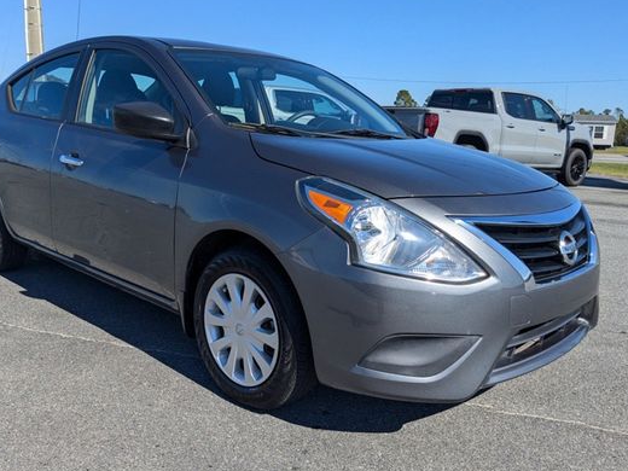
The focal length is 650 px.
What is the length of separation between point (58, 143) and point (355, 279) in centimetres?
245

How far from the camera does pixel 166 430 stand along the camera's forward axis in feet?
9.10

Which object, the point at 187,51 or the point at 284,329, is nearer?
the point at 284,329

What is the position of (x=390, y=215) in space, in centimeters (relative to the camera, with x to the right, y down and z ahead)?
(30, -8, 256)

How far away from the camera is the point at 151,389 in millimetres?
3158

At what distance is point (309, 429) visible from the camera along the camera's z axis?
2.85 metres

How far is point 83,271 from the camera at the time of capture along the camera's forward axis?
13.0ft

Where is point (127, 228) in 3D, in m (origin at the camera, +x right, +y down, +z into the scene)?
(-1.01, -0.04, 3.46)

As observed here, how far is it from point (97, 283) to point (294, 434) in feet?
8.72

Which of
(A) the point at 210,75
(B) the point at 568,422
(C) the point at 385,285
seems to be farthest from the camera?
(A) the point at 210,75

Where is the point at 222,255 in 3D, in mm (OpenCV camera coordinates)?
(-424, 92, 2986)

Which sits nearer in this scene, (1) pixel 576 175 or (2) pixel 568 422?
(2) pixel 568 422

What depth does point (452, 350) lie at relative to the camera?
8.31 feet

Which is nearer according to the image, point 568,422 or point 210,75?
point 568,422

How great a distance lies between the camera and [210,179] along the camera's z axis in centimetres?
302

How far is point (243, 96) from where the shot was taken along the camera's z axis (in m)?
3.61

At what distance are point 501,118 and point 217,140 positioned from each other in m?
11.3

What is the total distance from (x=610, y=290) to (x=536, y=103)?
9685 millimetres

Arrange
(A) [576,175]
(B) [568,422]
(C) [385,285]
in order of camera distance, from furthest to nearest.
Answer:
(A) [576,175]
(B) [568,422]
(C) [385,285]

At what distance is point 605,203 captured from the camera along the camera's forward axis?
11.8m

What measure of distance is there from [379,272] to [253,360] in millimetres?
815

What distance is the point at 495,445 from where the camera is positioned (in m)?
2.79

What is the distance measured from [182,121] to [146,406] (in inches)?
55.6
